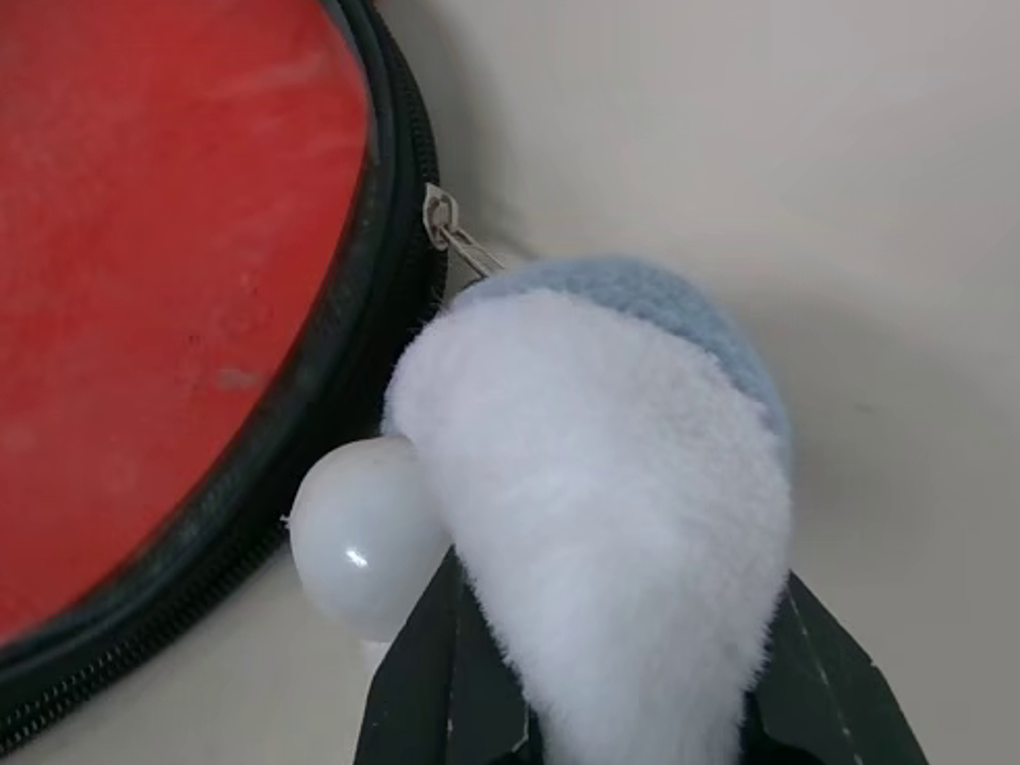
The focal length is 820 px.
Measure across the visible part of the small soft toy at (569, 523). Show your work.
Physical size: about 5.0 cm
Edge pixels: (428, 329), (737, 755)
Size in pixels = sqrt((737 - 428)^2 + (755 - 329)^2) = 526 px
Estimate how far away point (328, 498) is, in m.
0.092
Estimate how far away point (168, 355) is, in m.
0.147
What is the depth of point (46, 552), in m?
0.141
